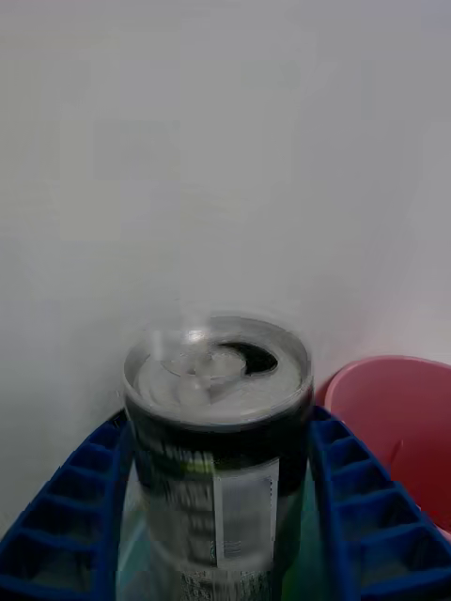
How far do you reckon pixel (403, 127) is from pixel (386, 381) (centimetres)? Just the number.
22.1
Tell which is farther away: pixel (353, 362) or pixel (329, 273).
pixel (353, 362)
Does pixel (403, 127) appear deeper in the image than pixel (378, 440)?
No.
